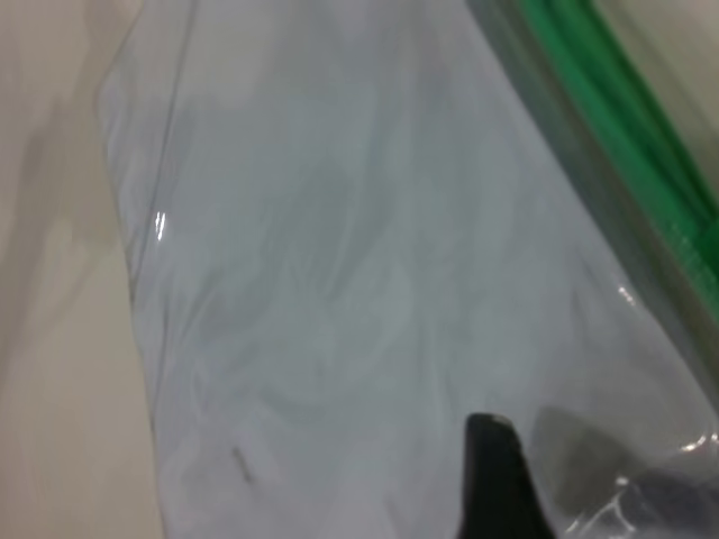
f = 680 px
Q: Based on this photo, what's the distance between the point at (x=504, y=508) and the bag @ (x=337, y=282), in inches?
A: 4.9 inches.
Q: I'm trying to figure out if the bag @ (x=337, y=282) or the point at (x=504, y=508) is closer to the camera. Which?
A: The point at (x=504, y=508).
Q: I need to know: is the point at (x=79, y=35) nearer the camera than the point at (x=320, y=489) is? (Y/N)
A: N.
